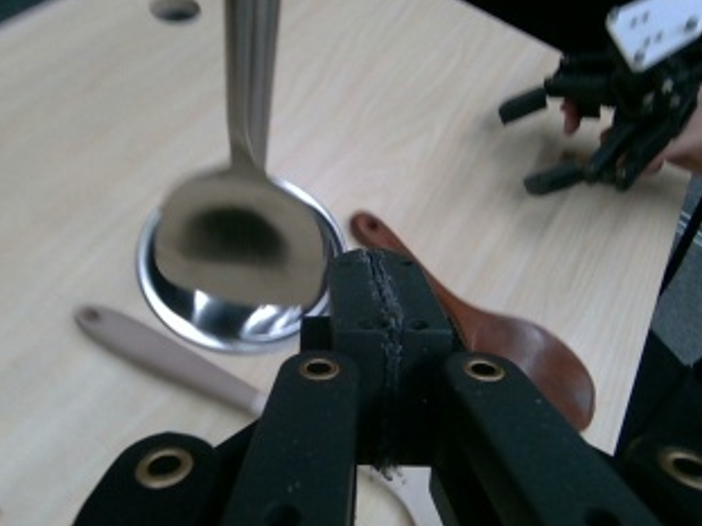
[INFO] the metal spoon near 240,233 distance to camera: 21.6 centimeters
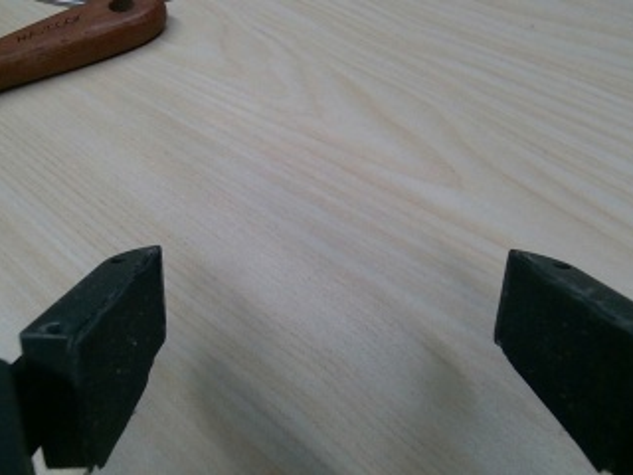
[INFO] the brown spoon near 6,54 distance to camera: 14.7 centimeters
